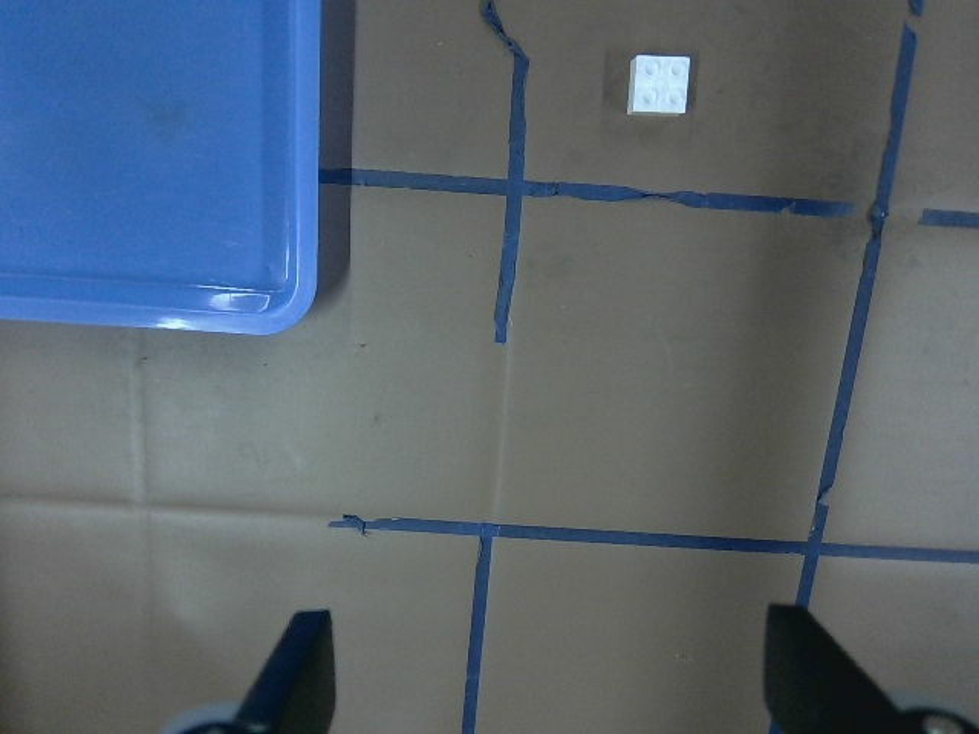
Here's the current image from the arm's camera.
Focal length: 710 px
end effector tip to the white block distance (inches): 14.1
